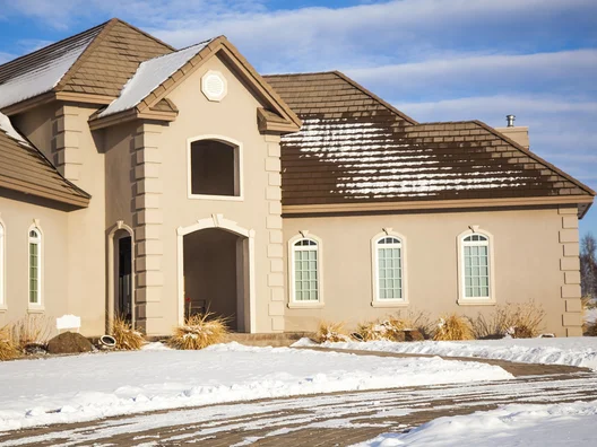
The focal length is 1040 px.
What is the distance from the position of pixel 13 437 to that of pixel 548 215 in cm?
1942

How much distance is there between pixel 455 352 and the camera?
66.4 ft

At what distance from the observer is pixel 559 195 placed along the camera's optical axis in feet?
87.9

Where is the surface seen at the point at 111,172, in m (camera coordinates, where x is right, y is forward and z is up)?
(-4.39, 24.48, 1.21)

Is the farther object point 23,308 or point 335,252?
point 335,252

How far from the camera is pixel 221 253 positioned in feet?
89.7

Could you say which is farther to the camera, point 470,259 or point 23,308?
point 470,259

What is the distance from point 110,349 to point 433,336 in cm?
860

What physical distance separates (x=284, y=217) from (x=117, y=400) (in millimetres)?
15074

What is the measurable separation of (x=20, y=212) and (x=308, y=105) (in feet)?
34.3

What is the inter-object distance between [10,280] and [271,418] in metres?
12.0

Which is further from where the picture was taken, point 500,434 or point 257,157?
point 257,157

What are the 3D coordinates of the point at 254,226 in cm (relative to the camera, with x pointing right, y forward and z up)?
(-103, 2479, -7)

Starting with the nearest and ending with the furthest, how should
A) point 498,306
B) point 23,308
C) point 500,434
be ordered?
point 500,434 < point 23,308 < point 498,306

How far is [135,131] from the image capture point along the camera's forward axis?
78.0 ft

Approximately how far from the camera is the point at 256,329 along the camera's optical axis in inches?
964

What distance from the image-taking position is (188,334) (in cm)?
2204

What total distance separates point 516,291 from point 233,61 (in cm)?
937

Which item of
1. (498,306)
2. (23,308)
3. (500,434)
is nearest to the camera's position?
(500,434)

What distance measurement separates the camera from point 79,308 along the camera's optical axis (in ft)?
79.1

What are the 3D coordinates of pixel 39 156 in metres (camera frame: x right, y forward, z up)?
(-6.09, 24.49, 1.58)

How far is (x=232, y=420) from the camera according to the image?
36.9ft

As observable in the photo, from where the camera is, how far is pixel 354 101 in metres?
30.1
